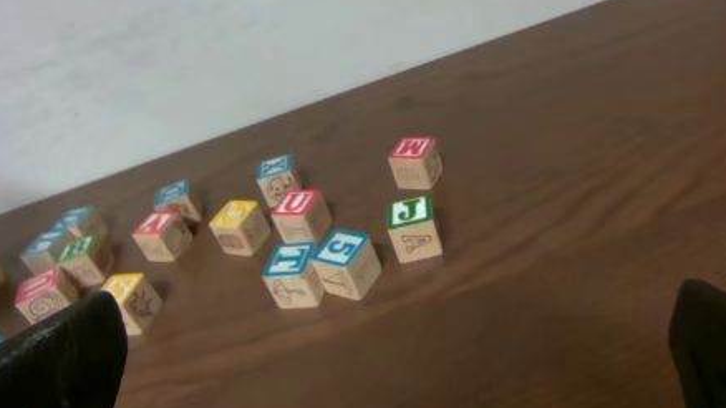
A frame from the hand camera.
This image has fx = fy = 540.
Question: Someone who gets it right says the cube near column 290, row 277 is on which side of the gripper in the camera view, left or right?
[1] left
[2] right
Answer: 1

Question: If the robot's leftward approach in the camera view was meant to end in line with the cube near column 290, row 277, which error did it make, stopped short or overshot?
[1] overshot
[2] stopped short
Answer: 2

